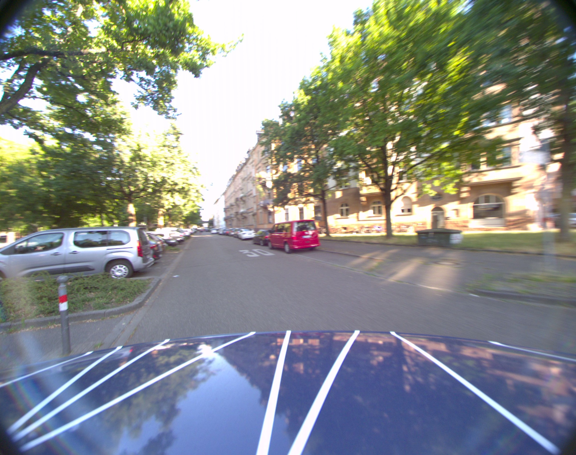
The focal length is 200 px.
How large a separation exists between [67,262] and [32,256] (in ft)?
2.73

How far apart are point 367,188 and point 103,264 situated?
23285 mm

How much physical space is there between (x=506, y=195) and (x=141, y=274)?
27455mm

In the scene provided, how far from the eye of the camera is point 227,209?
3148 inches

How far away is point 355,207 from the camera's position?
82.3ft

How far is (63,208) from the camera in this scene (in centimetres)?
1591

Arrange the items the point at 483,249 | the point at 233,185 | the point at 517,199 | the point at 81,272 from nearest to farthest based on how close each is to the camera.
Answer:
the point at 81,272 → the point at 483,249 → the point at 517,199 → the point at 233,185

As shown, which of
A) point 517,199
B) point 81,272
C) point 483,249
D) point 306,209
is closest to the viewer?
point 81,272

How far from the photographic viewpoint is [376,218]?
2385 cm

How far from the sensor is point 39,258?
5.76 m

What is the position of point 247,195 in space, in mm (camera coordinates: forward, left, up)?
(45755, 9349, 7829)

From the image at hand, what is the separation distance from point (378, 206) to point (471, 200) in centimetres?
1039

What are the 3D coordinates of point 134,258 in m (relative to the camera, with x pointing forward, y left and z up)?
(6.70, 5.13, -0.95)

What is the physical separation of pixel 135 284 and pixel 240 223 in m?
51.5

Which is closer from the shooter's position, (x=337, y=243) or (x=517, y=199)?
(x=337, y=243)

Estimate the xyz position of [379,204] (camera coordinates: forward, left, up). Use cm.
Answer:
(2383, -1060, 300)

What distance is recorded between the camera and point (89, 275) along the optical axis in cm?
619

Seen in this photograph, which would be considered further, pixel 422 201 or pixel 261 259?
pixel 422 201

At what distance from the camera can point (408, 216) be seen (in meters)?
22.4

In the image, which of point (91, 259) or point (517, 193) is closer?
point (91, 259)

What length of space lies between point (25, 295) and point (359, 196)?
83.7ft

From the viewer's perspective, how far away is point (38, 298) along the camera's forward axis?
4.04m

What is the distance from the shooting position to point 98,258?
6285mm
